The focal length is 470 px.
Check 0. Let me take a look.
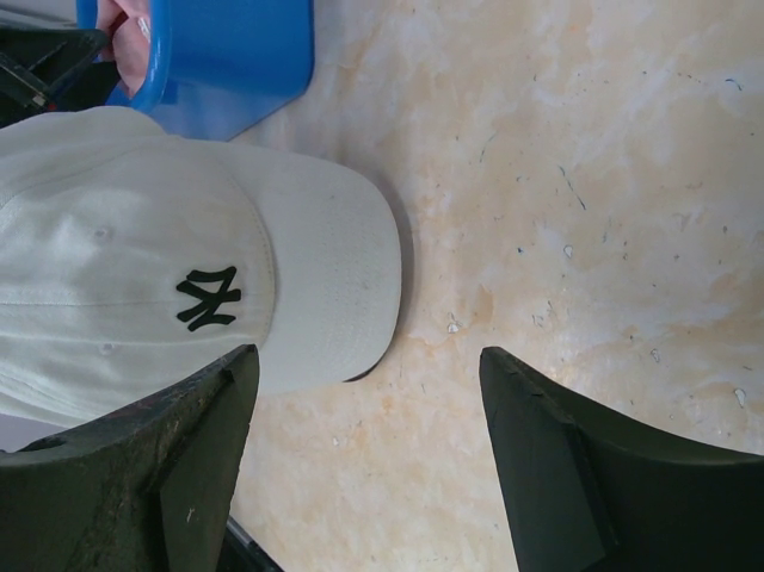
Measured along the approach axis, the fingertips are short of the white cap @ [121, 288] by 5.5cm.
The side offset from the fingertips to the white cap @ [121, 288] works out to 11.3cm to the left.
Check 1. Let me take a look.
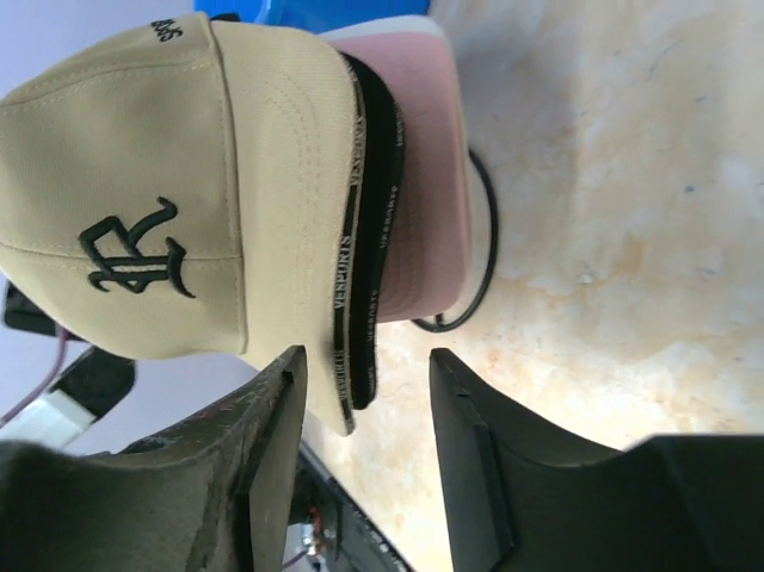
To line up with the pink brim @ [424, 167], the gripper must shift right.
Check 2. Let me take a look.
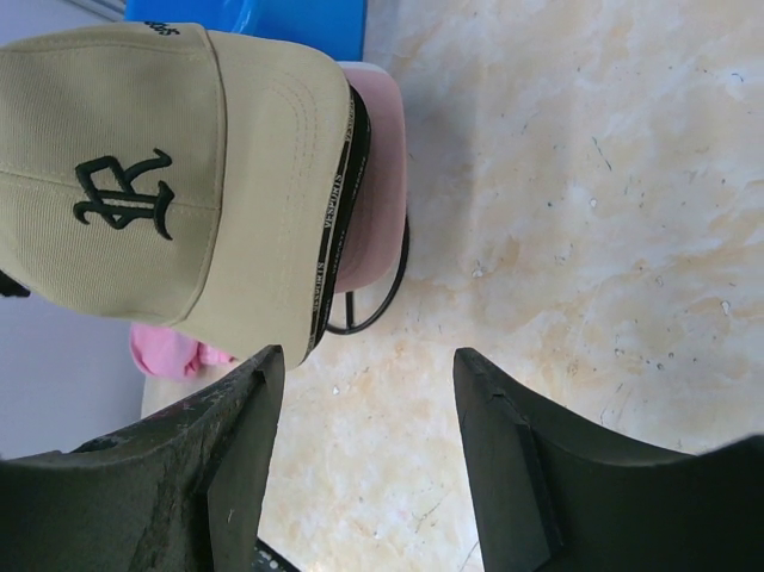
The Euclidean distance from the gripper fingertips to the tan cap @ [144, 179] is 14.8cm.
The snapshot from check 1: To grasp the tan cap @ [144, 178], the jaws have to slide left.
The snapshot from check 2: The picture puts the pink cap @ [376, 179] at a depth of 23.5cm.
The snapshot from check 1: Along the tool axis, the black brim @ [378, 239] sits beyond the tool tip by 3.0cm.
